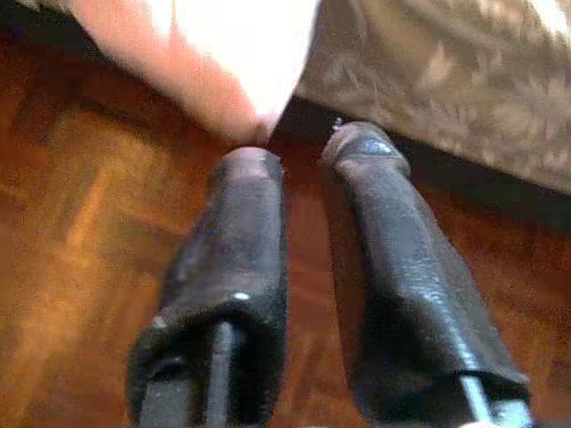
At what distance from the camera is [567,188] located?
0.573 metres

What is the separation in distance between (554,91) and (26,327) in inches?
29.98

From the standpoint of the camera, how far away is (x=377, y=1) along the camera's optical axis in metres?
0.396

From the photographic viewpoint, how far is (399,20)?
1.334 feet

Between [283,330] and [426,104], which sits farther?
[426,104]

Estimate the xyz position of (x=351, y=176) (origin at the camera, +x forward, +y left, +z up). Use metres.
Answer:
(0.076, -0.011, 0.006)

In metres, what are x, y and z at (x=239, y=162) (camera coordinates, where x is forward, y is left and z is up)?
(0.081, 0.009, 0.010)

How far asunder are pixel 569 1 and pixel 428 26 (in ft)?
0.414

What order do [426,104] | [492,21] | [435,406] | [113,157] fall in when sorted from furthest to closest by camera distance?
[113,157] > [426,104] > [492,21] > [435,406]

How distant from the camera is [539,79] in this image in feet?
1.414

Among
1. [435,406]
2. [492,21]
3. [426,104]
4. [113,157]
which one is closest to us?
[435,406]

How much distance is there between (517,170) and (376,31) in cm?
28.6

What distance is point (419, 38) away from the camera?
0.420 meters

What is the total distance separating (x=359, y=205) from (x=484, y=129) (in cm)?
50.7

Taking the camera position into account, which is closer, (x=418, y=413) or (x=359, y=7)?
(x=418, y=413)

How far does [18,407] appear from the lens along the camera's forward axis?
2.092 ft

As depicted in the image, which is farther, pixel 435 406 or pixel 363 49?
pixel 363 49

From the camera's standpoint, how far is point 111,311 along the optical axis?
67.8 centimetres

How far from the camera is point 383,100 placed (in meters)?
0.511

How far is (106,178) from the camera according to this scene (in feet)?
2.338

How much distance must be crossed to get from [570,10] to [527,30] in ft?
0.133

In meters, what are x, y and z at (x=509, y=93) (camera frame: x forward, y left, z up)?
(0.456, -0.237, 0.128)
